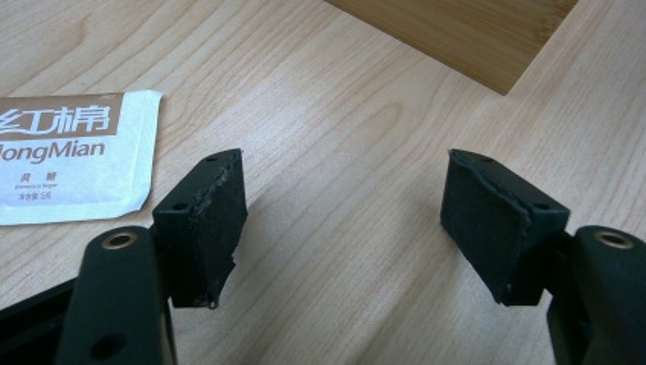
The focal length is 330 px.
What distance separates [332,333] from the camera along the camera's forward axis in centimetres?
9.0

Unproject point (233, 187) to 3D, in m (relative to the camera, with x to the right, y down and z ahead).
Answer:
(-0.023, 0.001, 0.084)

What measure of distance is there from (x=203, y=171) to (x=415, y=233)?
65mm

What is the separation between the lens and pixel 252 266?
3.85 inches

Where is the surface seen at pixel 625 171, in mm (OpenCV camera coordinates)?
(104, -4, 113)

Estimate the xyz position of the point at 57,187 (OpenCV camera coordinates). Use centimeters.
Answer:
(-8.8, 0.2, 10.8)

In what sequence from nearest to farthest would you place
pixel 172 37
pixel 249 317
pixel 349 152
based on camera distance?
pixel 249 317 → pixel 349 152 → pixel 172 37

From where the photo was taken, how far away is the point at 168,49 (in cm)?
13.5

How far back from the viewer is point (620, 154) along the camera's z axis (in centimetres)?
11.6

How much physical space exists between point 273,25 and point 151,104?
2.39 inches

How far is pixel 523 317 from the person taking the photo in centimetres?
9.2

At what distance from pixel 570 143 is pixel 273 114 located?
0.108 metres

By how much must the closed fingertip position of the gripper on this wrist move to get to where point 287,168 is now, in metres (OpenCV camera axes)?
(-0.022, -0.007, 0.000)

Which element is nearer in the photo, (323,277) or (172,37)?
(323,277)

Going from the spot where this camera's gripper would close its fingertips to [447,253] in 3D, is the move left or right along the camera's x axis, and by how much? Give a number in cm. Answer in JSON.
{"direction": "right", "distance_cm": 2.8}

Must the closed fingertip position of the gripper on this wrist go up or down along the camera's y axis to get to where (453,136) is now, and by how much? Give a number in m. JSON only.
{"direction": "up", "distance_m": 0.019}

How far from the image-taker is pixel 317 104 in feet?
0.406

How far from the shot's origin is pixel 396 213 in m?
0.105

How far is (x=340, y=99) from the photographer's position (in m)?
0.125

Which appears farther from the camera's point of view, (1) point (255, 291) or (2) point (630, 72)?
(2) point (630, 72)

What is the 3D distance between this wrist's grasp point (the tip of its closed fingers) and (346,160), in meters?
0.010

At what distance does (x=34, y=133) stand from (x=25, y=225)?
36 mm

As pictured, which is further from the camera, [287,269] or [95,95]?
[95,95]

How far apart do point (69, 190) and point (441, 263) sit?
12.1 centimetres

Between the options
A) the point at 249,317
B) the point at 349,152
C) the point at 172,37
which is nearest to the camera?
the point at 249,317

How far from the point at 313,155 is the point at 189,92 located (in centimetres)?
5.5

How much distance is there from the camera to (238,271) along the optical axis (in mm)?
97
